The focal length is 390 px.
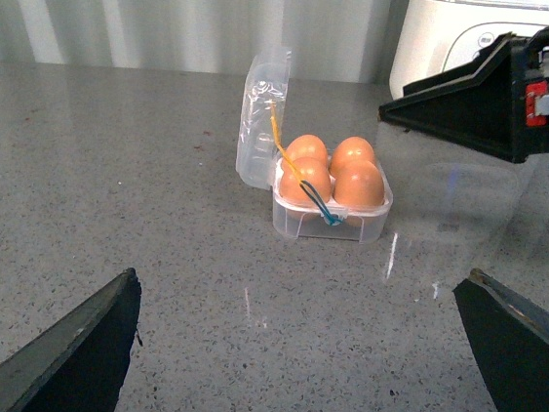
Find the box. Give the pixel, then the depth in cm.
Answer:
[328, 227], 32.2 cm

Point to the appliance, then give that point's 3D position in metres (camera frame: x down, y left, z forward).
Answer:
(469, 29), at (-0.204, -0.225, 0.450)

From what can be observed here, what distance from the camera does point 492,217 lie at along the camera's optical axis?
378 mm

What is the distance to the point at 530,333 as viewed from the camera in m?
0.078

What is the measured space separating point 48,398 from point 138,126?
0.491 metres

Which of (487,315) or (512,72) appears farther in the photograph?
(512,72)

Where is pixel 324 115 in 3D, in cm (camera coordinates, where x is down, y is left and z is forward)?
(-13.6, -7.5, 58.8)

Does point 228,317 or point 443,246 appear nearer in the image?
point 228,317

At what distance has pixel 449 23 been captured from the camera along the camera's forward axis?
1.529ft

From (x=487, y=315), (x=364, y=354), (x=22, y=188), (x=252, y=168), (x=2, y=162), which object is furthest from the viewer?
(x=2, y=162)

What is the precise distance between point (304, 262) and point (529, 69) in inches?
7.41

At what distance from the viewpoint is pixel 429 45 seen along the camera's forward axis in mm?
492

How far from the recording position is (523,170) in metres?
0.470

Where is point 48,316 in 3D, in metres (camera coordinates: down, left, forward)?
(0.071, 0.145, 0.245)

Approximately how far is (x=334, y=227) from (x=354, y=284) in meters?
0.053

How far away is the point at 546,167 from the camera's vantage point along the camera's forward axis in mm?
482

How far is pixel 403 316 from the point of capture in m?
0.265

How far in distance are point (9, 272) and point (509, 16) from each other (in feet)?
1.810

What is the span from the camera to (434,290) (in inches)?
11.35
